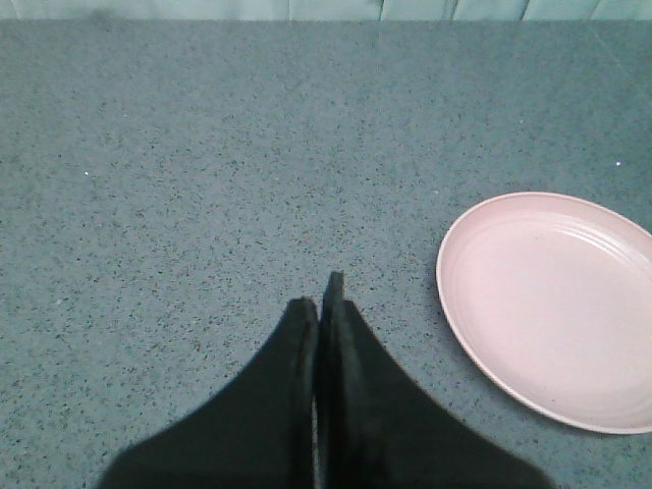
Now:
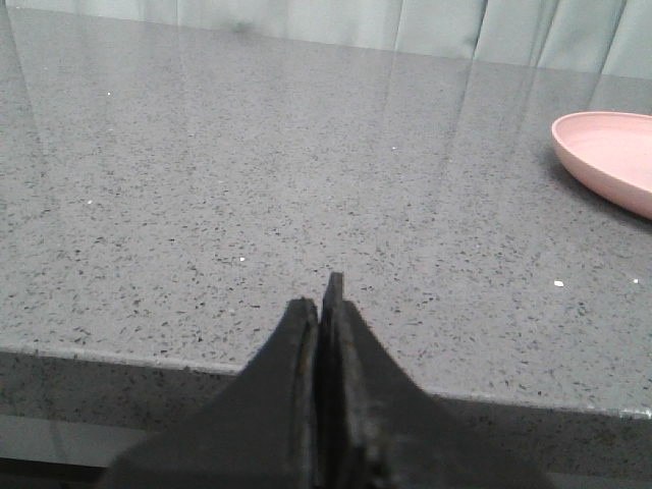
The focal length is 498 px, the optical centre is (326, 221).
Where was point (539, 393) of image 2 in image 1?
out of view
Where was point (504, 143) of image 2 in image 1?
[397, 242]
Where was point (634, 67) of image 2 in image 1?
[558, 8]
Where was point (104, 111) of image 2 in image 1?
out of view
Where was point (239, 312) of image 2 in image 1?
out of view
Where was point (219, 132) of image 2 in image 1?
[88, 312]
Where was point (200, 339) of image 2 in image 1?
out of view
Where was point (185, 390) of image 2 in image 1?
out of view
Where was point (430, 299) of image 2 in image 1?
out of view
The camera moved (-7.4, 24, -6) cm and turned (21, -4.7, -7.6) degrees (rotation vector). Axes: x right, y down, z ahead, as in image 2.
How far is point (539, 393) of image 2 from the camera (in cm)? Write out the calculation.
In image 1: out of view, so can't triangulate
Estimated depth ≈ 18.9 cm
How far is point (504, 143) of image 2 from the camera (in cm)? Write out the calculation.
In image 1: (397, 242)
Lens distortion: small
With the camera's turn undone = (397, 242) rotated by (-21, 4.7, 7.6) degrees = (431, 452)
Shift in y = 452 - 143 = 309 px
Pixels from centre = 452 - 221 = 231 px
Depth = (focal length × move down - pixels from centre × move ahead) / shift = (498 × 24 - 231 × (-6)) / 309 = (11952 - (-1386)) / 309 = 13338 / 309 = 43.2 cm
